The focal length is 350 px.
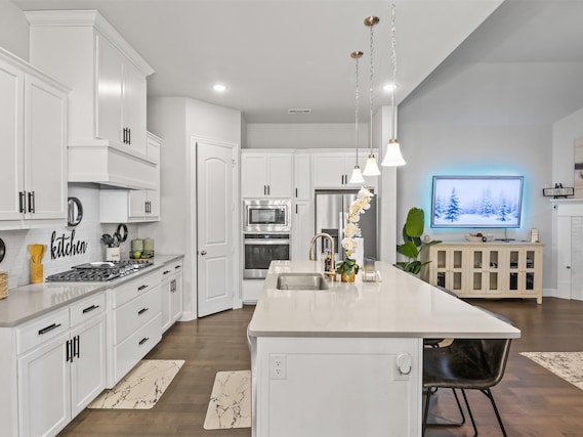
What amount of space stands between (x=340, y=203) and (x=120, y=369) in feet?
11.1

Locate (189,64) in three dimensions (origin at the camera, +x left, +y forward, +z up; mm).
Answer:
(1029, 3508, 1543)

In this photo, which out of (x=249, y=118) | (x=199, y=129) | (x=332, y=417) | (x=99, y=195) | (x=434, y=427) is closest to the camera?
(x=332, y=417)

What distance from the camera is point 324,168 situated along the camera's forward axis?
5219mm

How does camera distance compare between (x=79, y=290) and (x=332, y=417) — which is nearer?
(x=332, y=417)

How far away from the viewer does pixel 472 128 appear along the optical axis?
5871mm

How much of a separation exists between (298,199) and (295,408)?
12.6 ft

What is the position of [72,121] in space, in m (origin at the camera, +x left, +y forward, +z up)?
(1.65, 2.63, 0.73)

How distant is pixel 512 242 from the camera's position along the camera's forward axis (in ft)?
18.4

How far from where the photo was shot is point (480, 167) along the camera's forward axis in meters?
5.89

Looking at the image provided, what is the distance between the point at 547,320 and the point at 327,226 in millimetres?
3085

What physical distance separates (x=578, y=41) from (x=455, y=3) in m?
2.69

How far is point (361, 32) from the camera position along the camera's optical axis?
288 cm

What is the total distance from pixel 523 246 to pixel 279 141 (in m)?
4.19

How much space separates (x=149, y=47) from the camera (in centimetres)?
315

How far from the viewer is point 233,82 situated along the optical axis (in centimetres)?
399

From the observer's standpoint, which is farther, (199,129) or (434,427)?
(199,129)

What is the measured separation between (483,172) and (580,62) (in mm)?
1879

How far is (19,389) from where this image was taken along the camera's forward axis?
68.9 inches

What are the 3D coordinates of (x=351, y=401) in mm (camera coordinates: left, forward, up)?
(-267, 1549, -810)

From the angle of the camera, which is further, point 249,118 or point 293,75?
point 249,118

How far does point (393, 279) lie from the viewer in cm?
261

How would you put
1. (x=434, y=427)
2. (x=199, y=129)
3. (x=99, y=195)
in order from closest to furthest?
(x=434, y=427) → (x=99, y=195) → (x=199, y=129)
